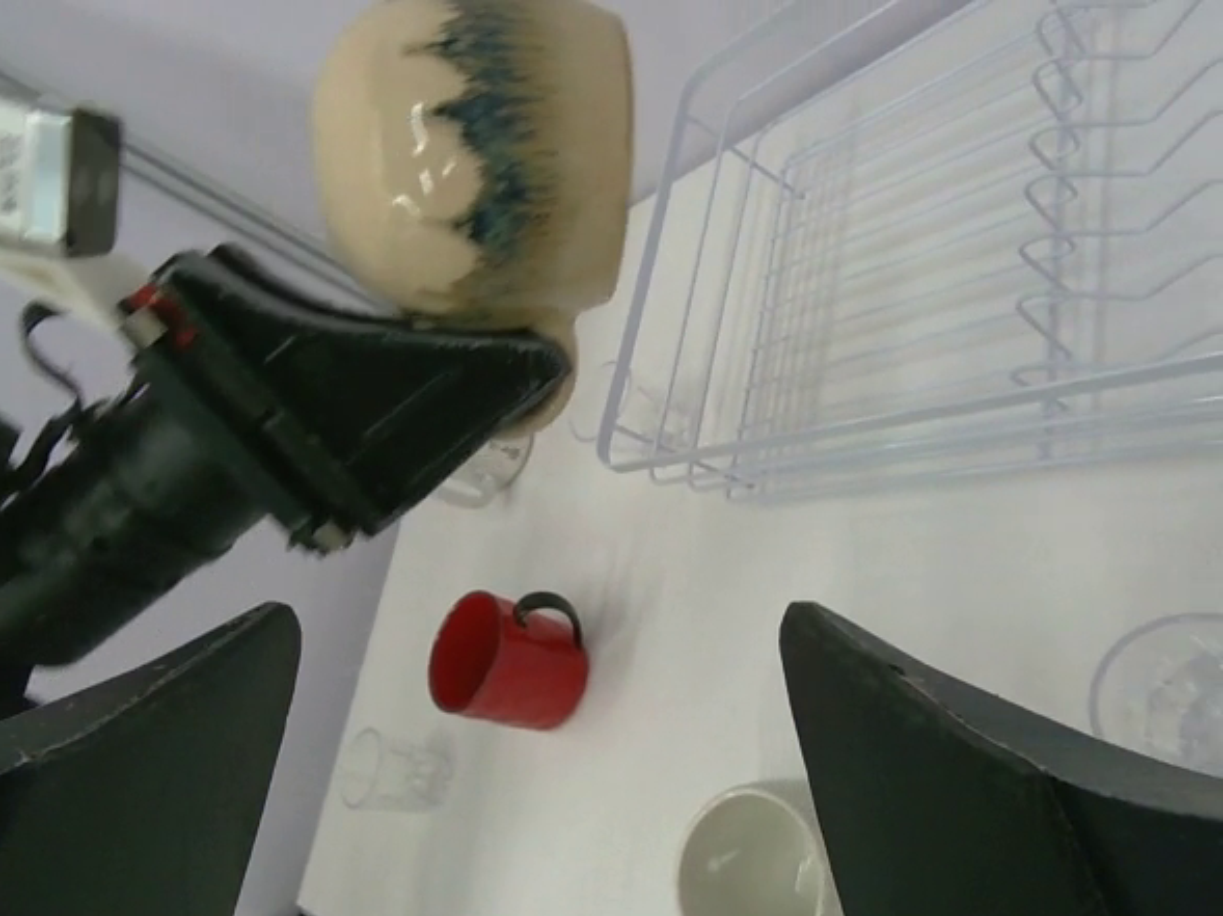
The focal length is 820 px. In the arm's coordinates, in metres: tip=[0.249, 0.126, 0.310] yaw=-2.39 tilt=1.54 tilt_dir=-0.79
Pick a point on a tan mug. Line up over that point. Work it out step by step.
Tan mug: pixel (472, 119)
Going straight down, the gripper lands at: (1137, 873)
Offset right in the picture ≈ 0.006 m, ignoring height (the point only appears left of the landing spot because of the viewpoint)
Offset up in the picture ≈ 0.134 m
Picture right, in the arm's axes = (cos(yaw), sin(yaw)) = (cos(-2.39), sin(-2.39)) = (-0.731, -0.683)
Picture up, in the arm's axes = (-sin(yaw), cos(yaw)) = (0.683, -0.731)
Move = offset right × picture right + offset up × picture up = 0.006 × (-0.731, -0.683) + 0.134 × (0.683, -0.731) = (0.087, -0.102) m
Target = tip + move = (0.249, 0.126) + (0.087, -0.102) = (0.336, 0.024) m
Distance to move = √(0.087² + (-0.102)²) = 0.134 m
Lined up already (within 0.02 m)? 0.134 ≥ 0.02, so no
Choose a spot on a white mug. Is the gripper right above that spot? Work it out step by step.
White mug: pixel (758, 904)
Going straight down, the gripper lands at: (1137, 873)
Offset right in the picture ≈ -0.147 m
Offset up in the picture ≈ 0.007 m, ignoring height (the point only appears below the landing spot because of the viewpoint)
Picture right, in the arm's axes = (cos(yaw), sin(yaw)) = (cos(-2.39), sin(-2.39)) = (-0.731, -0.683)
Picture up, in the arm's axes = (-sin(yaw), cos(yaw)) = (0.683, -0.731)
Move = offset right × picture right + offset up × picture up = -0.147 × (-0.731, -0.683) + 0.007 × (0.683, -0.731) = (0.112, 0.095) m
Target = tip + move = (0.249, 0.126) + (0.112, 0.095) = (0.361, 0.221) m
Distance to move = √(0.112² + 0.095²) = 0.147 m
Lined up (within 0.02 m)? 0.147 ≥ 0.02, so no
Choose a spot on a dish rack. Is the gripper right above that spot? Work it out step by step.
Dish rack: pixel (935, 275)
Going straight down, the gripper lands at: (1137, 873)
Offset right in the picture ≈ 0.026 m, ignoring height (the point only appears left of the landing spot because of the viewpoint)
Offset up in the picture ≈ 0.326 m
Picture right, in the arm's axes = (cos(yaw), sin(yaw)) = (cos(-2.39), sin(-2.39)) = (-0.731, -0.683)
Picture up, in the arm's axes = (-sin(yaw), cos(yaw)) = (0.683, -0.731)
Move = offset right × picture right + offset up × picture up = 0.026 × (-0.731, -0.683) + 0.326 × (0.683, -0.731) = (0.204, -0.256) m
Target = tip + move = (0.249, 0.126) + (0.204, -0.256) = (0.453, -0.130) m
Distance to move = √(0.204² + (-0.256)²) = 0.327 m
Lined up (within 0.02 m)? 0.327 ≥ 0.02, so no
